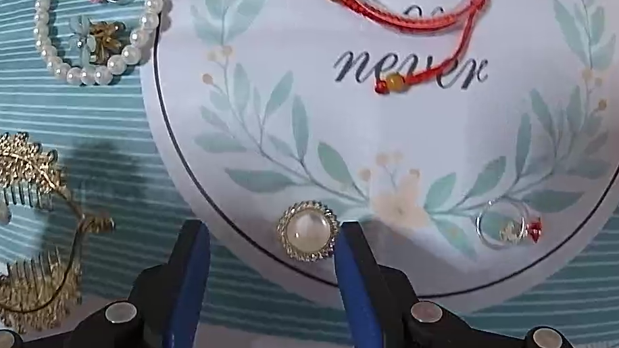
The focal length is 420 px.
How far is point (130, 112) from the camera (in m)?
0.15
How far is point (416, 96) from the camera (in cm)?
13.1
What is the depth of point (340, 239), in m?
0.11
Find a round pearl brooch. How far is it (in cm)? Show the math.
Pixel: (309, 230)
Opposite edges: (298, 260), (315, 201)
Apparent size = √((315 - 298)² + (260 - 201)²) = 61 px
Actual size ≈ 2.0 cm
Depth = focal length × actual size / apparent size = 420 × 2.0 / 61 = 13.8 cm
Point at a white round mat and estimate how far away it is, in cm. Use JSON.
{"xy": [399, 142], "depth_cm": 13.0}
